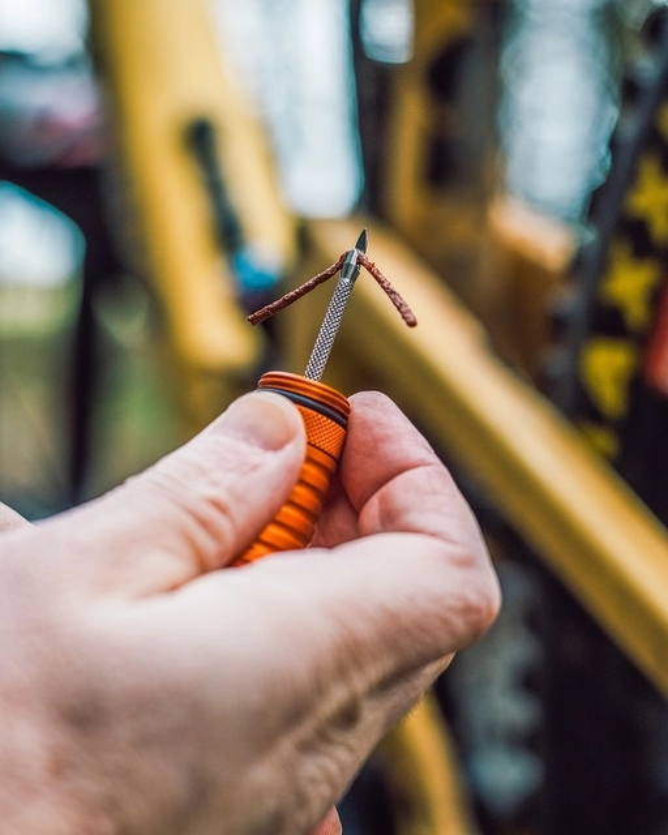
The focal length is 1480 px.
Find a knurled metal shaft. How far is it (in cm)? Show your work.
Location: (335, 311)
Edge pixels: (311, 379), (364, 230)
Apparent size = sqrt((364 - 311)^2 + (379 - 230)^2) = 158 px
True size: about 3.1 cm
Depth = focal length * true size / apparent size = 1480 * 3.1 / 158 = 29.0 cm
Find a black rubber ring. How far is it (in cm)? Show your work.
Location: (311, 405)
Edge pixels: (262, 386), (347, 422)
Apparent size = sqrt((347 - 262)^2 + (422 - 386)^2) = 92 px
True size: about 1.8 cm
Depth = focal length * true size / apparent size = 1480 * 1.8 / 92 = 29.0 cm
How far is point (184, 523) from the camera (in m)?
0.267
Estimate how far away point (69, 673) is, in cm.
24.8
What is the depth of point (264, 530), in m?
0.283
